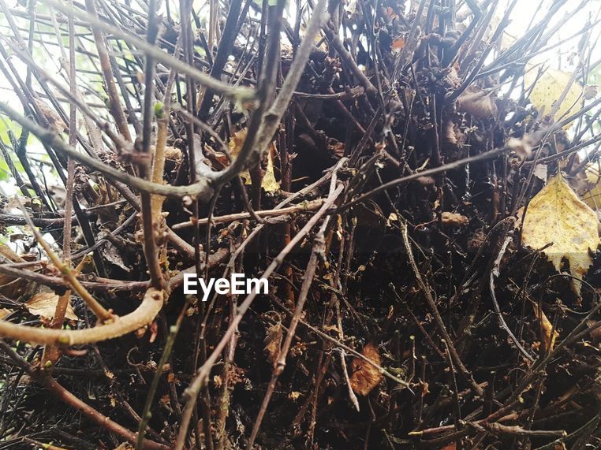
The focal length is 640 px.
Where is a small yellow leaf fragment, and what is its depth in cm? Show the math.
Pixel: (561, 227)
Endpoints: (544, 187), (580, 294)
Apparent size = √((580 - 544)² + (294 - 187)²) = 113 px
Real size ≈ 5.0 cm
Depth = focal length × real size / apparent size = 640 × 5.0 / 113 = 28.3 cm
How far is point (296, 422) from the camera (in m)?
0.281
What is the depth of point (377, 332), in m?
0.292
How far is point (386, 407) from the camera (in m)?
0.295
